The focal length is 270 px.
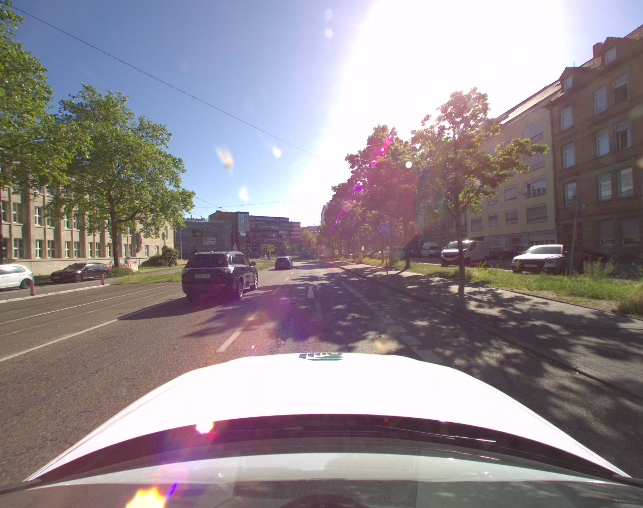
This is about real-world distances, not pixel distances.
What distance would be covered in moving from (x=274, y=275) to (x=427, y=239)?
40117mm

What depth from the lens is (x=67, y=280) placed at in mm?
20184

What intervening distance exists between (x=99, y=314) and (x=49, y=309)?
10.2ft

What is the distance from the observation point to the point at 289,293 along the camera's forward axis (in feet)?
36.5

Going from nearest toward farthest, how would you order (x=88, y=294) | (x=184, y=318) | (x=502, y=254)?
(x=184, y=318)
(x=88, y=294)
(x=502, y=254)

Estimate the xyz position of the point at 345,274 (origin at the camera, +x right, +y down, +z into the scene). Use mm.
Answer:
(1848, 1568, 20723)

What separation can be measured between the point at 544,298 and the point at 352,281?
348 inches

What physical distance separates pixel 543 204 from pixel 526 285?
24433mm

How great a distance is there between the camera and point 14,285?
53.4 feet

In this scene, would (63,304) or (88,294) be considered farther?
(88,294)

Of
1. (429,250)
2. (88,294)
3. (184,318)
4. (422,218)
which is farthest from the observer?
(422,218)

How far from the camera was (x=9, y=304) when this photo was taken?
10.7 meters

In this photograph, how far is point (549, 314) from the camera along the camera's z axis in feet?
20.3

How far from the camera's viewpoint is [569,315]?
19.4 ft

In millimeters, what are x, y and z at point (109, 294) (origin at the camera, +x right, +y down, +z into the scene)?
(-10036, 1897, 12561)

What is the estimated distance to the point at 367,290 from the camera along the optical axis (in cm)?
1152

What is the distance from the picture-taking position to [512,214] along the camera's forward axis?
103 ft

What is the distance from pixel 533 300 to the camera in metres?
7.37

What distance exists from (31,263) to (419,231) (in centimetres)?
5819

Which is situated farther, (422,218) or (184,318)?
(422,218)

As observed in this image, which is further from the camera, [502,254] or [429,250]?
[429,250]

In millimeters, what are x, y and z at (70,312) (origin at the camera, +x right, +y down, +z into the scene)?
(-7986, 1830, 8452)

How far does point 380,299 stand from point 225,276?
16.2 ft
